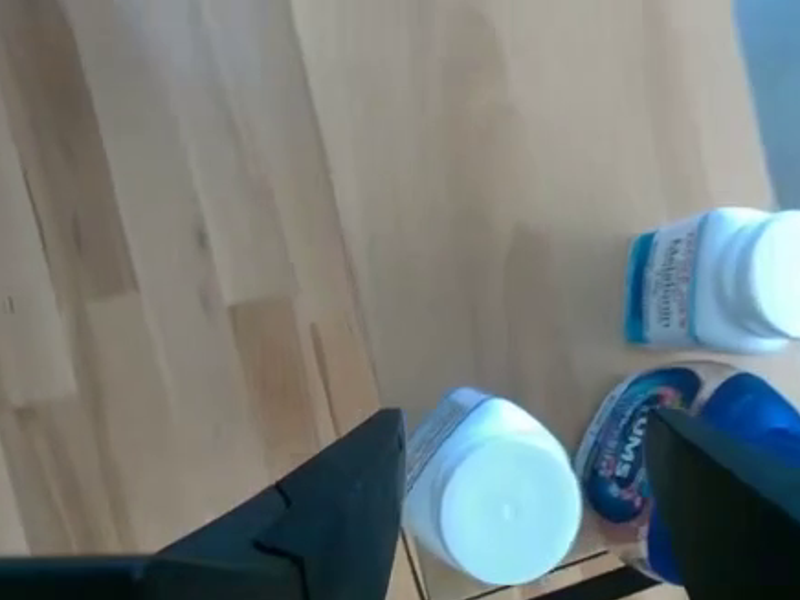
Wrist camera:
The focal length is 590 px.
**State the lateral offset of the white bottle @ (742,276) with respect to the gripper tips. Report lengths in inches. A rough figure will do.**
3 inches to the right

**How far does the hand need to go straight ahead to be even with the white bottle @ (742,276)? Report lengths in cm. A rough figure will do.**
approx. 8 centimeters

